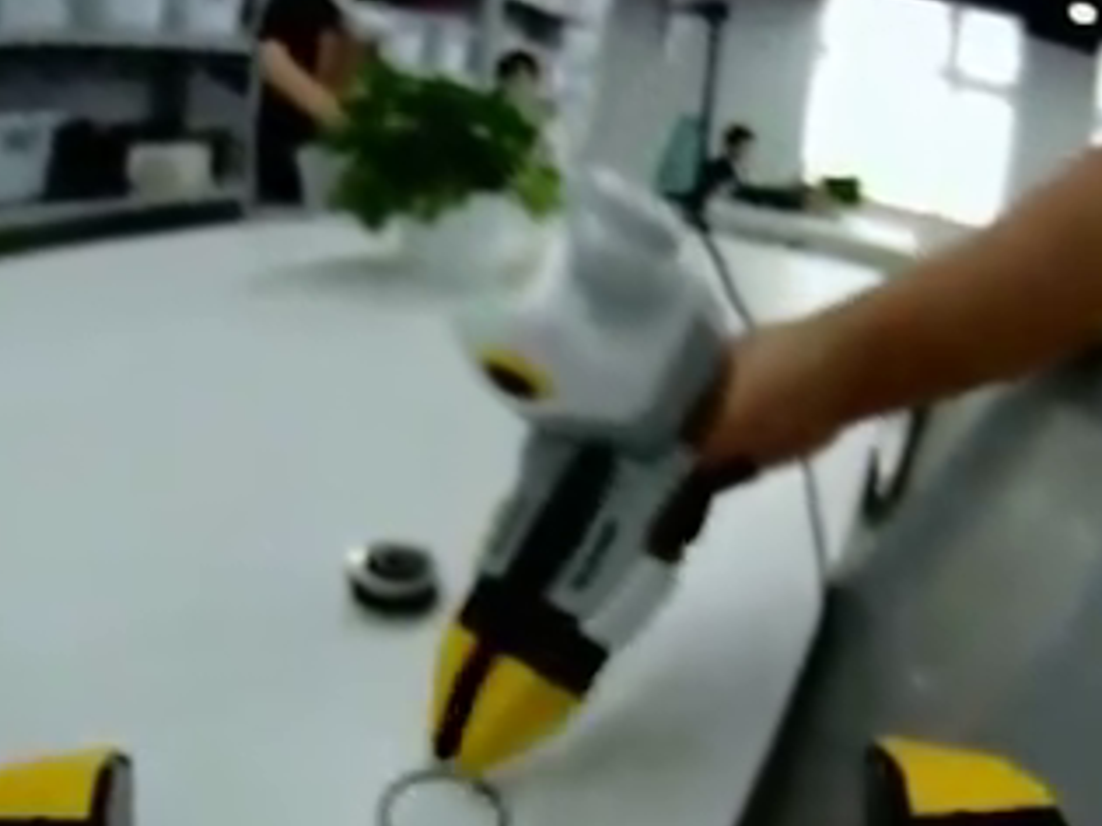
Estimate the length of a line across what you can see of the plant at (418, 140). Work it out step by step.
Real span ~ 27.7 cm
Opposite edges: (330, 148), (540, 131)
Span in the image = sqrt((540 - 330)**2 + (148 - 131)**2) = 211 px
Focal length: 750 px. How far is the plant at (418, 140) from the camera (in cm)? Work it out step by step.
Depth = focal length * real span / span in the image = 750 * 27.7 / 211 = 98.5 cm
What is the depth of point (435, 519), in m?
0.419
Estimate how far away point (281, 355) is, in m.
0.666
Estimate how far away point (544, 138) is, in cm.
95.0
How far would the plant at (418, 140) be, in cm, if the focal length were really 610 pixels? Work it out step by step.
Depth = focal length * real span / span in the image = 610 * 27.7 / 211 = 80.1 cm
